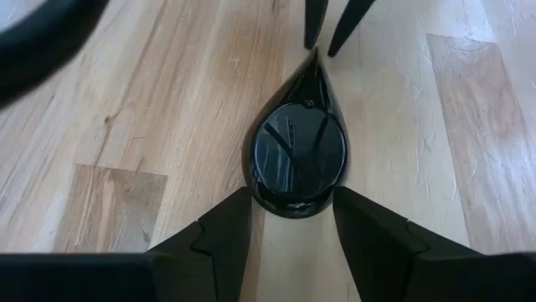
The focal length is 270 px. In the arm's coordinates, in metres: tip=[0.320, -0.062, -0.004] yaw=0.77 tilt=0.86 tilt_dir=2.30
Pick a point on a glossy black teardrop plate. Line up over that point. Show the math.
Glossy black teardrop plate: at (297, 155)
Where the gripper would land: (294, 201)
Offset right in the picture ≈ 0.002 m
Offset up in the picture ≈ 0.018 m
Picture right, in the arm's axes = (cos(yaw), sin(yaw)) = (cos(0.77), sin(0.77)) = (0.718, 0.696)
Picture up, in the arm's axes = (-sin(yaw), cos(yaw)) = (-0.696, 0.718)
Move = offset right · picture right + offset up · picture up = 0.002 · (0.718, 0.696) + 0.018 · (-0.696, 0.718) = (-0.011, 0.014) m
Goal = tip + move = (0.320, -0.062) + (-0.011, 0.014) = (0.309, -0.048) m
Length of the move = √((-0.011)² + 0.014²) = 0.018 m
Lined up before moving (within 0.02 m)? 0.018 < 0.02, so yes
